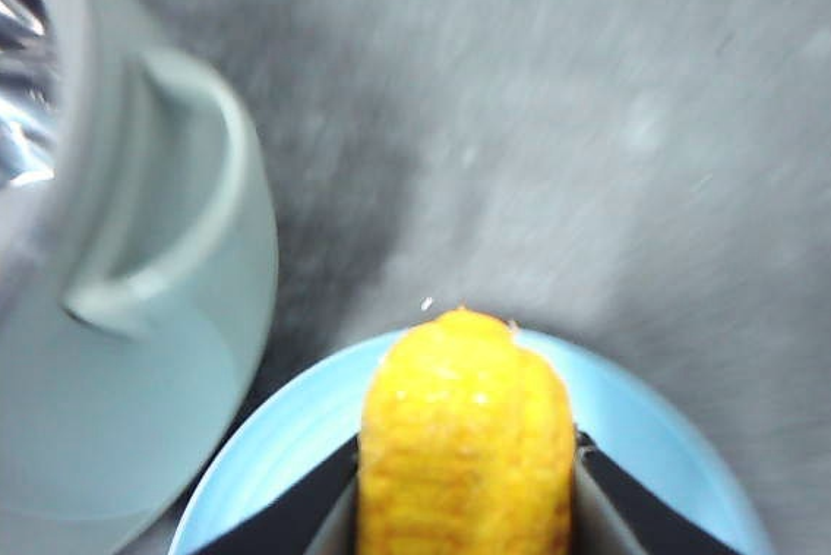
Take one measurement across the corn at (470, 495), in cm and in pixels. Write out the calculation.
Physical span: about 3.5 cm
Edge pixels: (360, 486), (570, 505)
Apparent span = sqrt((570 - 360)^2 + (505 - 486)^2) = 211 px
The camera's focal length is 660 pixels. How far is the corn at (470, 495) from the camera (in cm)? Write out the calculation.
Distance from the camera = focal length * physical span / apparent span = 660 * 3.5 / 211 = 10.9 cm
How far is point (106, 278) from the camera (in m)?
0.156
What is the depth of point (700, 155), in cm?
27.8
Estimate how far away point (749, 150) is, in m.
0.276
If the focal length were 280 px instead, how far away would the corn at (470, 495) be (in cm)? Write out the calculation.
Distance from the camera = focal length * physical span / apparent span = 280 * 3.5 / 211 = 4.6 cm
